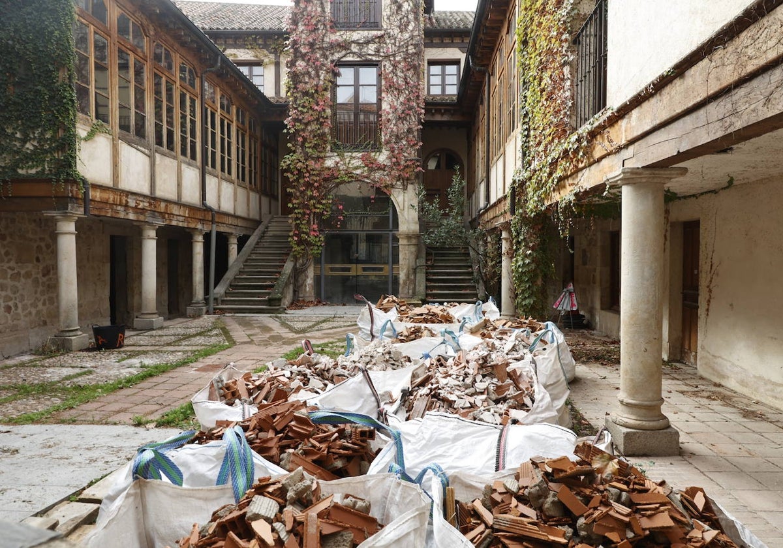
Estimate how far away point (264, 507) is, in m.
1.88
